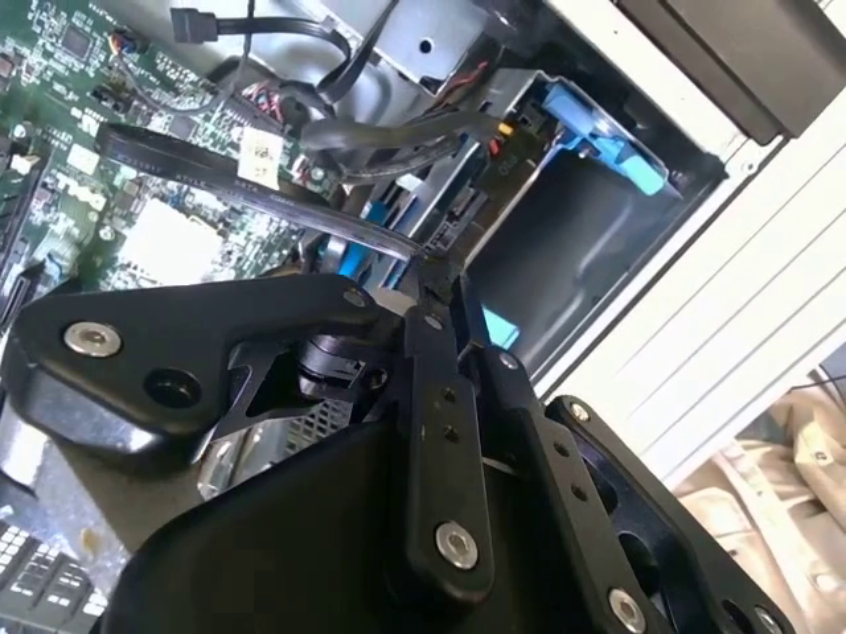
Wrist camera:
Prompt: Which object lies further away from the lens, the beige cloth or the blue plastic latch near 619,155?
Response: The beige cloth.

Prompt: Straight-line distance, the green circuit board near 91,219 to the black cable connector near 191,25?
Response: 13.0 centimeters.

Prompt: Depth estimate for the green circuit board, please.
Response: 29.6 centimeters.

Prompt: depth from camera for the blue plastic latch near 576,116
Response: 15.9 centimeters.

